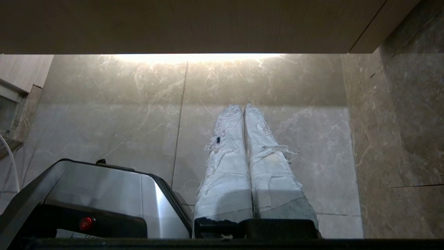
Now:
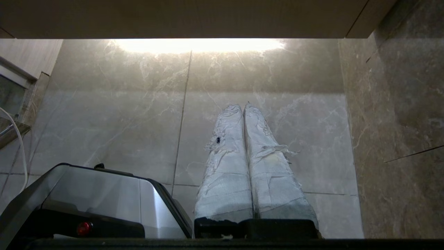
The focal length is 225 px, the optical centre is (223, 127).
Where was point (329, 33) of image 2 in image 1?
[331, 49]
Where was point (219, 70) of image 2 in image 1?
[216, 81]
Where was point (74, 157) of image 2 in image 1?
hidden
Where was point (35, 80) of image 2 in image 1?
[27, 94]
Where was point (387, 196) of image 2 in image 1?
[392, 224]
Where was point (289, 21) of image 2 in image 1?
[289, 37]
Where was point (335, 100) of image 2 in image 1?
[338, 114]
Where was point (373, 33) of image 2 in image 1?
[378, 48]
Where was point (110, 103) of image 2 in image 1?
[104, 117]
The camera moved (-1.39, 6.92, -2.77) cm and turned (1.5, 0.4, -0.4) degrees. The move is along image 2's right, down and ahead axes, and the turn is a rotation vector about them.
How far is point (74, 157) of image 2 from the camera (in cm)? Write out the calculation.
In image 1: hidden, so can't triangulate
Depth by eye ≈ 74.2 cm
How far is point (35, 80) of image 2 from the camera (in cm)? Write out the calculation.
In image 1: (27, 94)
Lens distortion: small
Corrected for the turn = (27, 94) rotated by (-1.5, -0.4, 0.4) degrees = (25, 98)
Disparity in y = 98 − 80 = 18 px
Pixels from centre = 98 − 127 = -29 px
Depth = (focal length × move down − pixels from centre × move ahead) ÷ disparity = (225 × 6.92 − (-29) × (-2.77)) ÷ 18 = (1557 − 80.33) ÷ 18 = 1476.67 ÷ 18 = 82.0 cm
